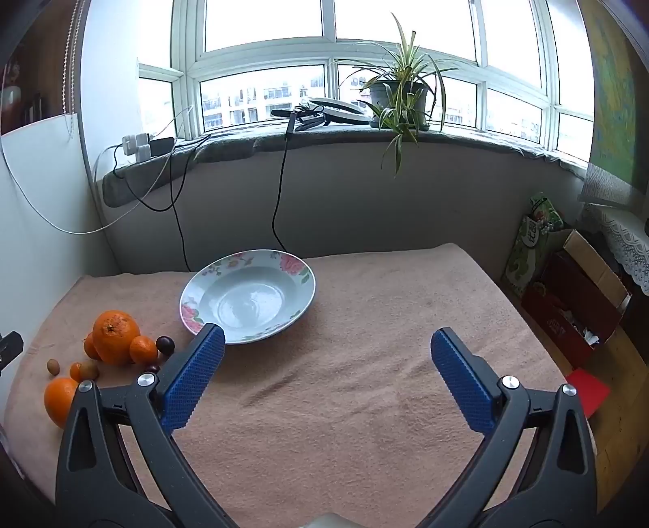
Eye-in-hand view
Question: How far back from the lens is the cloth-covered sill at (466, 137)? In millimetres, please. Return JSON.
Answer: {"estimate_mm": 457}

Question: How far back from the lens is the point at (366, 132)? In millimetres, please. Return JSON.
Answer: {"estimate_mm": 445}

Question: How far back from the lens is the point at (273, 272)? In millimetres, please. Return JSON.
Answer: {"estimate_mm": 354}

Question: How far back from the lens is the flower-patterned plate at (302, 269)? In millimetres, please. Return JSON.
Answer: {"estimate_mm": 335}

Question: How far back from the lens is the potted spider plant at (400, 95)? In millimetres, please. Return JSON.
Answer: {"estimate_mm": 333}

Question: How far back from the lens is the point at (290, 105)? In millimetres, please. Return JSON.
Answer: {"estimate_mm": 1078}

